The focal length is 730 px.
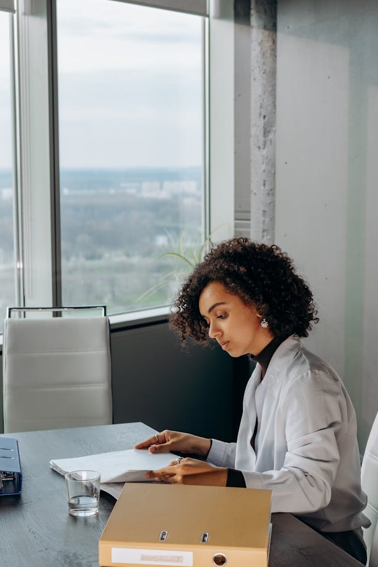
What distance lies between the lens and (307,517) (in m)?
1.77

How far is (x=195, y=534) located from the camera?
4.57 ft

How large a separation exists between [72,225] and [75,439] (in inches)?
78.0

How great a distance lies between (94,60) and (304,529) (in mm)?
3141

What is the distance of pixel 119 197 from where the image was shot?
4233 mm

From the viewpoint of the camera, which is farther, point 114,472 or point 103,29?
point 103,29

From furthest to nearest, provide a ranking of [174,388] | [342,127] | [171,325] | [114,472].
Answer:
1. [174,388]
2. [342,127]
3. [171,325]
4. [114,472]

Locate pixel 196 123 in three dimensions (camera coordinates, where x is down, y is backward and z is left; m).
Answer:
(-1.00, -4.57, -0.04)

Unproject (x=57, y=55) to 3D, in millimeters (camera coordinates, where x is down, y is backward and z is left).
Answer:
(-1190, -3824, 689)

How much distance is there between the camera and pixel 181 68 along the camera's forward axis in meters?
4.45

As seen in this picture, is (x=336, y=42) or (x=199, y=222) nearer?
(x=336, y=42)

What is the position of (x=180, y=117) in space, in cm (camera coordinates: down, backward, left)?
(-102, -449, 5)

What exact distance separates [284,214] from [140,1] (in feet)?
4.77

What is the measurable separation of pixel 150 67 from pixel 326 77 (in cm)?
110

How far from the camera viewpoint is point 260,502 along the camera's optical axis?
1.52 m

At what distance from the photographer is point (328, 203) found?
12.5ft

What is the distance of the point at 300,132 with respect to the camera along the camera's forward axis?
3976mm

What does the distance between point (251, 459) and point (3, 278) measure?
7.23 ft

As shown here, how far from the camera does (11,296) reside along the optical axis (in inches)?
152

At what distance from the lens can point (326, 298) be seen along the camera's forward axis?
3.88 meters

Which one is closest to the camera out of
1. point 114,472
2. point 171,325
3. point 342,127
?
point 114,472

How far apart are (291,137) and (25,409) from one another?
210cm

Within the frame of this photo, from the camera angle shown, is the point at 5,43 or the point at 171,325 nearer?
the point at 171,325
